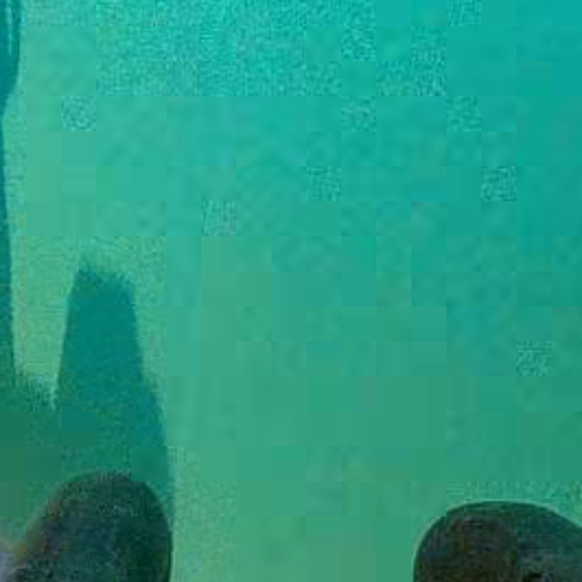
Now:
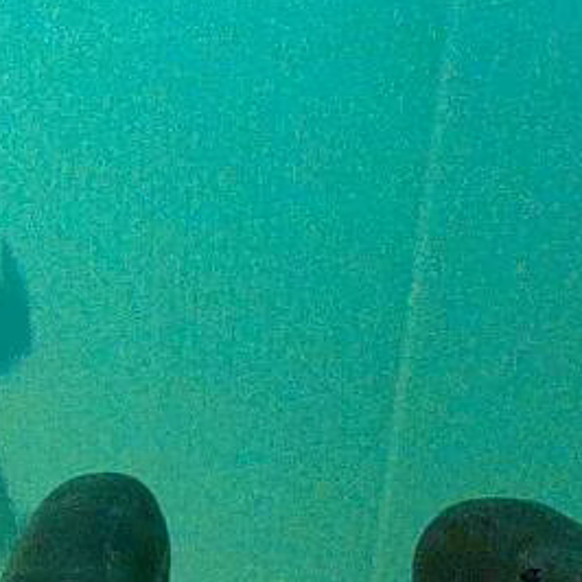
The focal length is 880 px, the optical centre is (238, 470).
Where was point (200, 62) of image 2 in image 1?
out of view
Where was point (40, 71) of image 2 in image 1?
out of view
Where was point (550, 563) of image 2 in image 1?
on the gripper
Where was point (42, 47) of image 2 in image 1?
out of view
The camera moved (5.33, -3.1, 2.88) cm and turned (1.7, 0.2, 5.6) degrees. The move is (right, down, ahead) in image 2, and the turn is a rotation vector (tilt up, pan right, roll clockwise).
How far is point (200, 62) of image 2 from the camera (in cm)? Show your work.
In image 1: out of view, so can't triangulate
Depth by eye ≈ 14.9 cm
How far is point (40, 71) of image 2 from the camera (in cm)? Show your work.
In image 1: out of view, so can't triangulate
Depth by eye ≈ 17.0 cm
